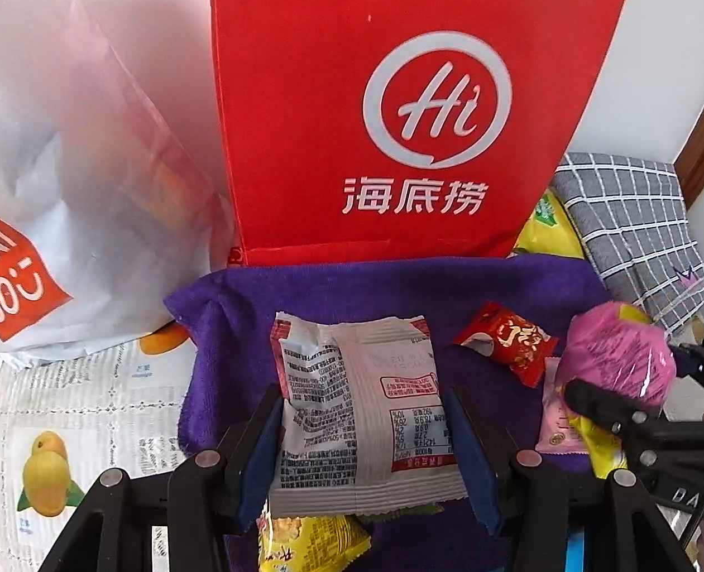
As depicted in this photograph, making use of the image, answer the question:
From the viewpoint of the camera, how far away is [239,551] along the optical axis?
123 millimetres

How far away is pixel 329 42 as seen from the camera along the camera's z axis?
125 mm

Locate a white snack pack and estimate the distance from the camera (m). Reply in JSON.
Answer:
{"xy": [367, 408], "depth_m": 0.103}

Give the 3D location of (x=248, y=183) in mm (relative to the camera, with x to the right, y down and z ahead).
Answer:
(-58, -57, 180)

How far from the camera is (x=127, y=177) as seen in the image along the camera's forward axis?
14.5 centimetres

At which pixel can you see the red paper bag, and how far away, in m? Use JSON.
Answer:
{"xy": [373, 101], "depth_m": 0.154}

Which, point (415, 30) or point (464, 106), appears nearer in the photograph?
point (415, 30)

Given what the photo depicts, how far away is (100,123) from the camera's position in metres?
0.119

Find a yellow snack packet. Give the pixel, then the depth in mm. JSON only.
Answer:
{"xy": [306, 553], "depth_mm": 116}

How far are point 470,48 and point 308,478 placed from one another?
7.70 inches

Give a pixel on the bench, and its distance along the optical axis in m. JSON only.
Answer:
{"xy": [82, 408], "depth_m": 0.179}

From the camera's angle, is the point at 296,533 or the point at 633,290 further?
the point at 633,290

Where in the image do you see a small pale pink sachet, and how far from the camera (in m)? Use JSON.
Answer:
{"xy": [554, 419], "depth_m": 0.197}

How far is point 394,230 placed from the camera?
0.232m

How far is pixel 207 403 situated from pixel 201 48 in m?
0.239

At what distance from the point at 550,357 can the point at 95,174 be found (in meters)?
0.307

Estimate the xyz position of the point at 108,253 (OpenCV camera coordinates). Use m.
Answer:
(-0.130, -0.019, 0.149)

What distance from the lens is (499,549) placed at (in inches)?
5.51

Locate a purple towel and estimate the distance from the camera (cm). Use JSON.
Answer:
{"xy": [350, 291], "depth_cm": 24.4}

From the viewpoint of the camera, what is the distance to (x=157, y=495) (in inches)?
2.50

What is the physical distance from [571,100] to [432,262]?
6.15 inches

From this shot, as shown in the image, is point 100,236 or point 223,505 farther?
point 100,236

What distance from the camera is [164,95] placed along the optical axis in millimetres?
205
